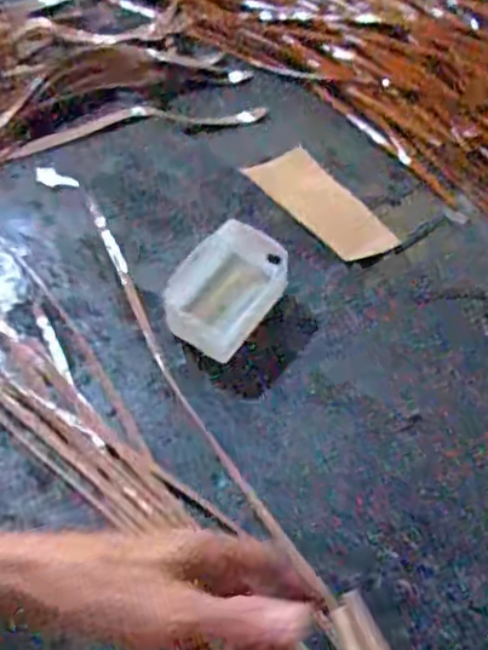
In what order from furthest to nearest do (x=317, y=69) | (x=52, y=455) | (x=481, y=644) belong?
(x=317, y=69), (x=52, y=455), (x=481, y=644)

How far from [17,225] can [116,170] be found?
0.109m

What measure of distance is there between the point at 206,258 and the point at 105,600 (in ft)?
1.156

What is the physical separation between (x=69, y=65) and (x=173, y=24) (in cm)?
14.1

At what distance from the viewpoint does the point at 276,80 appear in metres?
0.854

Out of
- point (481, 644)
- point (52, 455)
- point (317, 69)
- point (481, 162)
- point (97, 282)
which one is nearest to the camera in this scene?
point (481, 644)

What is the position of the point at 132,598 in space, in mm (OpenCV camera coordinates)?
(-50, 123, 338)

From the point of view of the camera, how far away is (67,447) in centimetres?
57.8

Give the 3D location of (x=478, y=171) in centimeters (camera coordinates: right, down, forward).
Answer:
(23.8, -15.6, 77.2)

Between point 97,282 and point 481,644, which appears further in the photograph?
point 97,282

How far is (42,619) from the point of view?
333mm

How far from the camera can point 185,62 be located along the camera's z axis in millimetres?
851

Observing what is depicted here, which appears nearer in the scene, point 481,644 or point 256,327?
point 481,644

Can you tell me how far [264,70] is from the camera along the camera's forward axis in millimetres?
860

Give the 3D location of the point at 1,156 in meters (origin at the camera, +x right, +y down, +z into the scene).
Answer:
(-0.231, -0.160, 0.746)

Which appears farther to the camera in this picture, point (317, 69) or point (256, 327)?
point (317, 69)

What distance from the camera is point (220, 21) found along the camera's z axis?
89.2cm

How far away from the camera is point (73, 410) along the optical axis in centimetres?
60.1

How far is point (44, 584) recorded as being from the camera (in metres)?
0.337

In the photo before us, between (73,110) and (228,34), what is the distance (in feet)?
0.706

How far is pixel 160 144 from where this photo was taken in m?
0.765

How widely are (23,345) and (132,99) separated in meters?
0.301

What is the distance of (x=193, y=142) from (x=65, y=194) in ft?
0.474
